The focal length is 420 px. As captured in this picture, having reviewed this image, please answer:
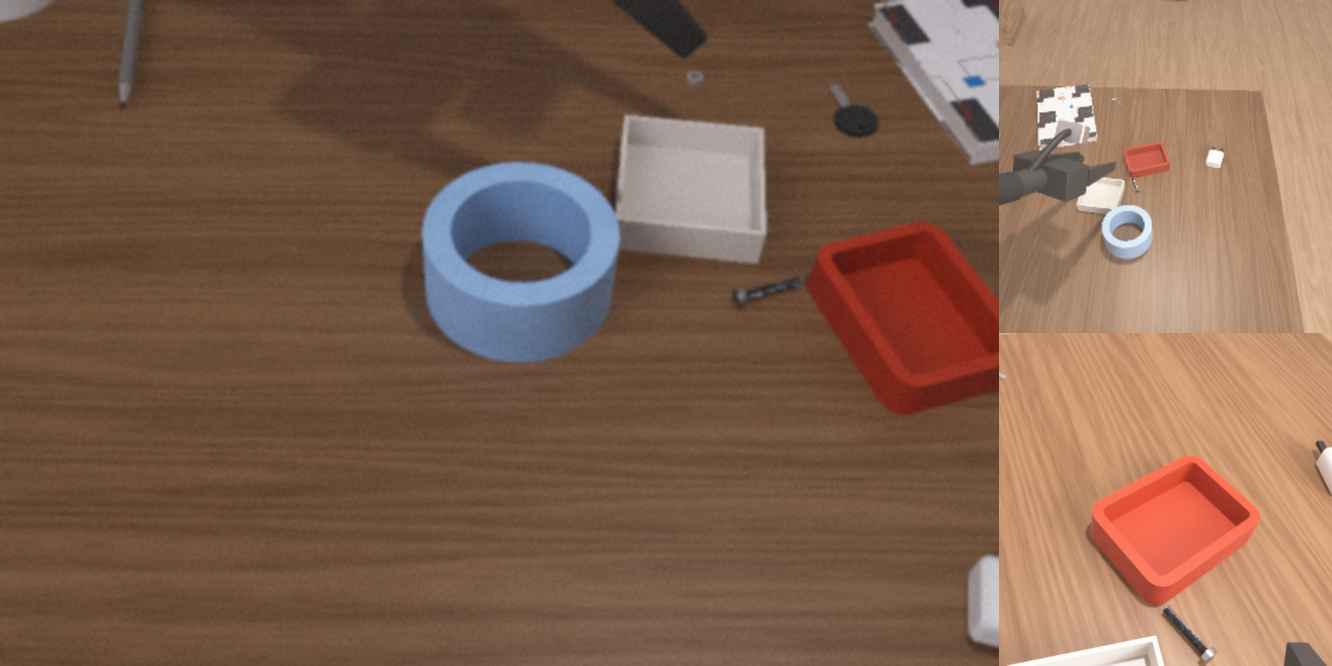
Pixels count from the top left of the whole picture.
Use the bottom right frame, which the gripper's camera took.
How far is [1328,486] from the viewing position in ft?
1.202

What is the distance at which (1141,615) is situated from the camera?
268 mm

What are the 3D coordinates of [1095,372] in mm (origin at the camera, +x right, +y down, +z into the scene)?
(-73, -131, 426)

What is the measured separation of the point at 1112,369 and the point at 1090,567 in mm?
236

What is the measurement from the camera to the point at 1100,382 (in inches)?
16.39

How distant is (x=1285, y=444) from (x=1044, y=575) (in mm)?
253

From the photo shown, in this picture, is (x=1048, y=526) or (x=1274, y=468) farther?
(x=1274, y=468)

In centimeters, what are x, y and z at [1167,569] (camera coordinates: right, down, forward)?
(0.1, 4.9, 28.9)

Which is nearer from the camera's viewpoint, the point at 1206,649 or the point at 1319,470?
the point at 1206,649

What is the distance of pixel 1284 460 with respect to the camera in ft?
1.268

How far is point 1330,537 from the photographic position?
33.7cm

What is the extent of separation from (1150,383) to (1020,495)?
19.0 centimetres

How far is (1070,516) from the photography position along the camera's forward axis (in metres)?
0.307

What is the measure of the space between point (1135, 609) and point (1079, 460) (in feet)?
0.454

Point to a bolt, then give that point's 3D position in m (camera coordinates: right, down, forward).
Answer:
(1190, 635), at (0.015, 0.084, 0.257)

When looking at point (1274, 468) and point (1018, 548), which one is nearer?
point (1018, 548)

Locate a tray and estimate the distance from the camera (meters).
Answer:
(1172, 527), 0.313 meters

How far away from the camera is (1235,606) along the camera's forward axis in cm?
28.4

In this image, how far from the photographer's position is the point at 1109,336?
0.474 metres
